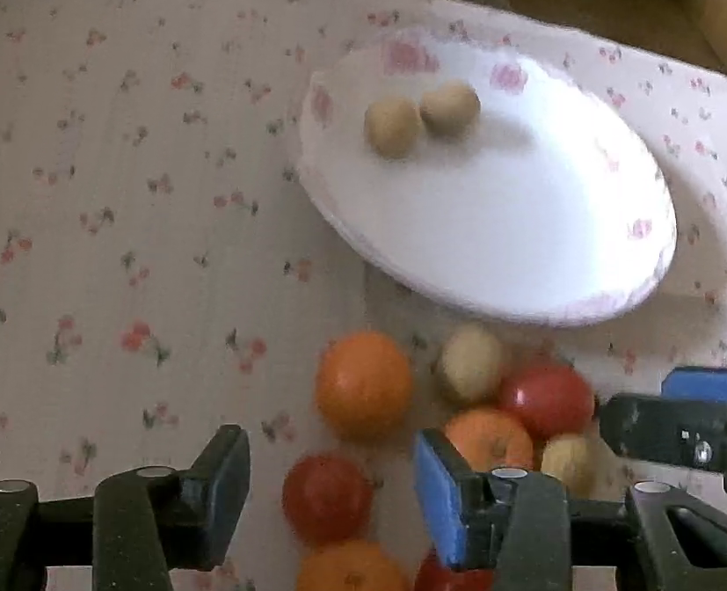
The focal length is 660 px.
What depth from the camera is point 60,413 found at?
204 mm

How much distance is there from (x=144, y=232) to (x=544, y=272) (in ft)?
0.561

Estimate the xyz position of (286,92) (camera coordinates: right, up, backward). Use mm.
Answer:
(-40, 106, -330)

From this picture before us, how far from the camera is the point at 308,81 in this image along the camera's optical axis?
0.285 meters

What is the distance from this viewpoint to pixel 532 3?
1.025m

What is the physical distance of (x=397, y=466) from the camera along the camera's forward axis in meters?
0.224

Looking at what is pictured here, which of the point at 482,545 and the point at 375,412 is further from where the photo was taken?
the point at 375,412

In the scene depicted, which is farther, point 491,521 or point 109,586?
point 491,521

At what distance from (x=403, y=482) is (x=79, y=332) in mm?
128

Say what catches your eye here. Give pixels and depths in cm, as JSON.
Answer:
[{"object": "cherry-print cloth", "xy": [3, 243], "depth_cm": 23.4}, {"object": "red tomato", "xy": [326, 497], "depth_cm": 19.1}, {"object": "brown fruit", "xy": [468, 361], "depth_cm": 23.1}]

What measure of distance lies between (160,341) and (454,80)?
0.190 meters

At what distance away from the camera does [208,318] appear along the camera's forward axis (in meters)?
0.240

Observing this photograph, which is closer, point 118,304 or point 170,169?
point 118,304

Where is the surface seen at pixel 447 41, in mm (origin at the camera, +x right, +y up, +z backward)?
(46, 136, -334)

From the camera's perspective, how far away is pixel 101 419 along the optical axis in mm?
208

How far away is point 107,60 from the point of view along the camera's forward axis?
1.036ft

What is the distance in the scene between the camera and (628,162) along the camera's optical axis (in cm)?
31.3

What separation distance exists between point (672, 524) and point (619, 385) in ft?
0.624
